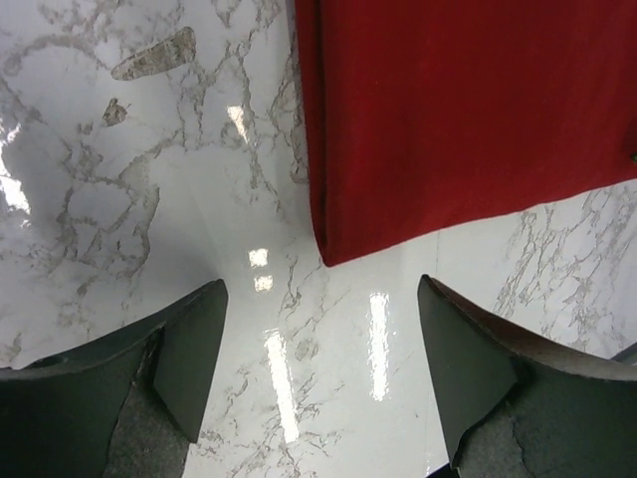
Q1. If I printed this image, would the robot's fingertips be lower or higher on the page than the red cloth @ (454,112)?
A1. lower

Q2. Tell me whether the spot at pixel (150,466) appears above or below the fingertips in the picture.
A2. below

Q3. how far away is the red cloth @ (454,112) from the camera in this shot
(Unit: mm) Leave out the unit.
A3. 161

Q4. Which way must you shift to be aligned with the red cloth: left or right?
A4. right

